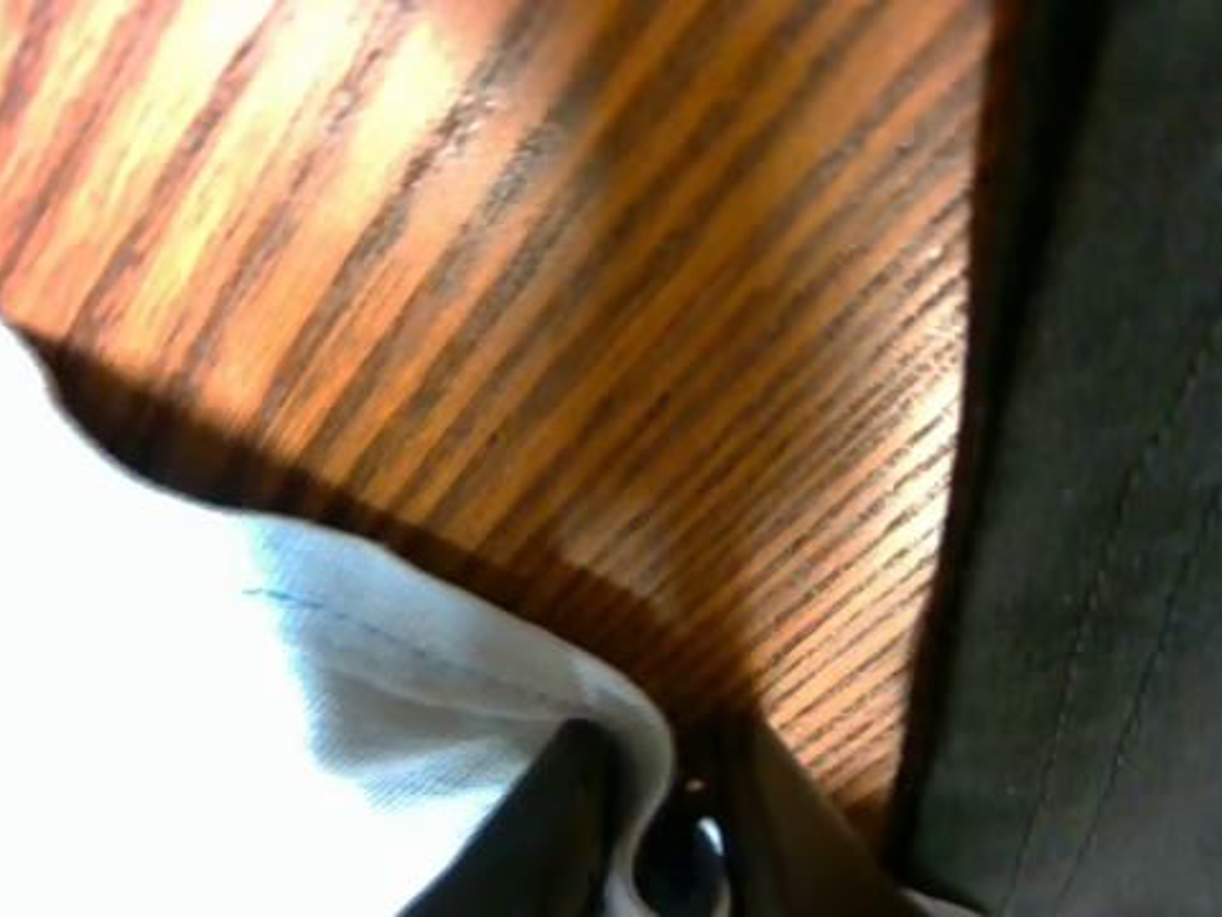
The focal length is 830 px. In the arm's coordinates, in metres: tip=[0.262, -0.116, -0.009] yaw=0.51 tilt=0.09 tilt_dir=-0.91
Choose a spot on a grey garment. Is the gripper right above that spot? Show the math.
Grey garment: pixel (1197, 742)
Where the gripper would land: (660, 758)
Error right in the picture ≈ 0.062 m
Error up in the picture ≈ 0.002 m
Picture right, in the arm's axes = (cos(yaw), sin(yaw)) = (cos(0.51), sin(0.51)) = (0.873, 0.488)
Picture up, in the arm's axes = (-sin(yaw), cos(yaw)) = (-0.488, 0.873)
Move = error right · picture right + error up · picture up = 0.062 · (0.873, 0.488) + 0.002 · (-0.488, 0.873) = (0.053, 0.032) m
Target = tip + move = (0.262, -0.116) + (0.053, 0.032) = (0.315, -0.084) m
Length of the move = √(0.053² + 0.032²) = 0.062 m
Lined up (within 0.02 m)? 0.062 ≥ 0.02, so no
